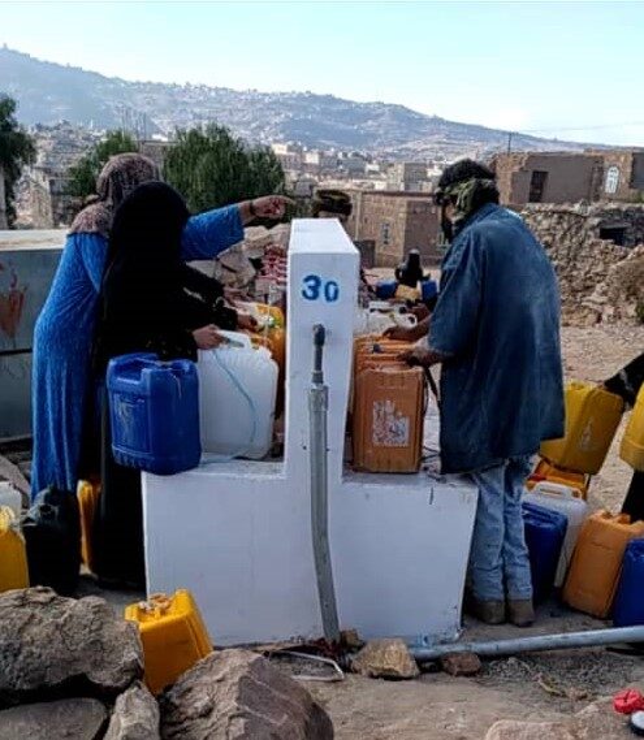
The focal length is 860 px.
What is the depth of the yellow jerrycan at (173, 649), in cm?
283.2
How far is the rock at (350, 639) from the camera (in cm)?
365.2
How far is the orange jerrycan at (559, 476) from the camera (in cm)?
480.9
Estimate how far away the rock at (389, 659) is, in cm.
343.8
